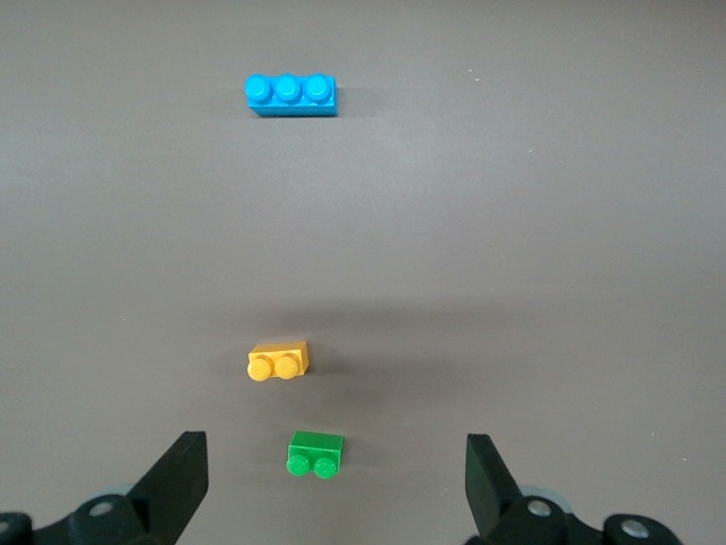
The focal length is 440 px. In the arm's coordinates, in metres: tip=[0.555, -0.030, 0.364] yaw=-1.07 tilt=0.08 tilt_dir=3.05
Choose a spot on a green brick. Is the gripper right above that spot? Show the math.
Green brick: at (315, 455)
Spot straight below the gripper: (372, 280)
Offset right in the picture ≈ -0.069 m
Offset up in the picture ≈ -0.203 m
Picture right, in the arm's axes = (cos(yaw), sin(yaw)) = (cos(-1.07), sin(-1.07)) = (0.480, -0.877)
Picture up, in the arm's axes = (-sin(yaw), cos(yaw)) = (0.877, 0.480)
Move = offset right × picture right + offset up × picture up = -0.069 × (0.480, -0.877) + (-0.203) × (0.877, 0.480) = (-0.211, -0.037) m
New position = tip + move = (0.555, -0.030) + (-0.211, -0.037) = (0.344, -0.067) m
Length of the move = √((-0.211)² + (-0.037)²) = 0.214 m
Lined up (within 0.02 m)? 0.214 ≥ 0.02, so no
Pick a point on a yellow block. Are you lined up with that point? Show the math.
Yellow block: at (278, 361)
Spot straight below the gripper: (372, 280)
Offset right in the picture ≈ -0.105 m
Offset up in the picture ≈ -0.082 m
Picture right, in the arm's axes = (cos(yaw), sin(yaw)) = (cos(-1.07), sin(-1.07)) = (0.480, -0.877)
Picture up, in the arm's axes = (-sin(yaw), cos(yaw)) = (0.877, 0.480)
Move = offset right × picture right + offset up × picture up = -0.105 × (0.480, -0.877) + (-0.082) × (0.877, 0.480) = (-0.122, 0.053) m
New position = tip + move = (0.555, -0.030) + (-0.122, 0.053) = (0.433, 0.023) m
Length of the move = √((-0.122)² + 0.053²) = 0.133 m
Lined up (within 0.02 m)? 0.133 ≥ 0.02, so no
